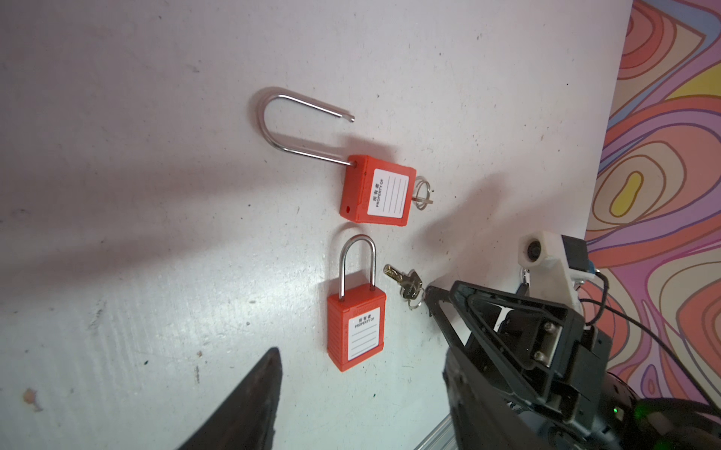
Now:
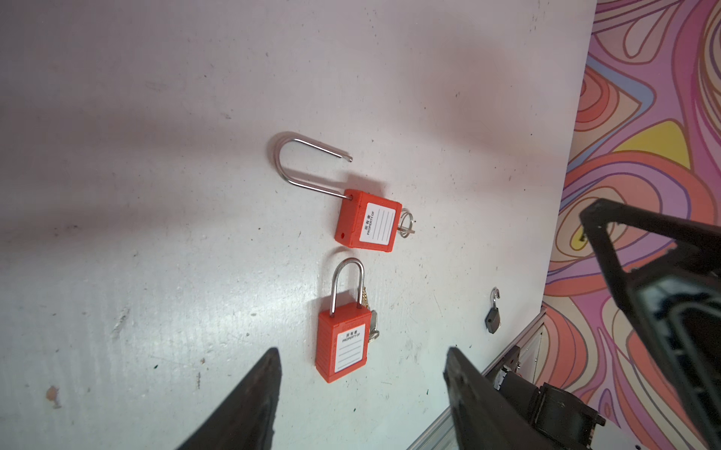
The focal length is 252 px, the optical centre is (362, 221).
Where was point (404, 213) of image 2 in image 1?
[420, 181]
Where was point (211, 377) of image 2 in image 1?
[211, 370]
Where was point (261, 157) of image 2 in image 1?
[243, 119]
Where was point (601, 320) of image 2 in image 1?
[646, 292]
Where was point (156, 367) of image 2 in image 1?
[146, 363]
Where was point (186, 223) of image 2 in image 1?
[160, 202]
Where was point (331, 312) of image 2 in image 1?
[341, 296]
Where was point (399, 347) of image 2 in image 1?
[420, 329]
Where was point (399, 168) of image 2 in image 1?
[412, 129]
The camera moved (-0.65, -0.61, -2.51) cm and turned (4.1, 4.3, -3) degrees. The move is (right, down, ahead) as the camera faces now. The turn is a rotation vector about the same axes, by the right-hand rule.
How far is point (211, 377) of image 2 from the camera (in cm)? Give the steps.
Same point in image 1: (211, 370)
Lens distortion: small, but non-square pixels can throw off triangulation
Depth by eye ≈ 15.2 cm
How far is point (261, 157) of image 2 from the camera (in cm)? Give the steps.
Same point in image 1: (243, 119)
Lens distortion: small
Without the rotation = (243, 119) rotated by (-4.1, -4.3, 3) degrees = (228, 129)
Disparity in x = 228 - 261 = -33 px
Pixels from centre = 228 - 362 = -134 px
Depth = (focal length · move right - pixels from centre · move ahead) / disparity = (252 · (-0.65) - (-134) · (-2.51)) / (-33) = (-163.8 - 336.34) / (-33) = -500.14 / (-33) = 15.2 cm
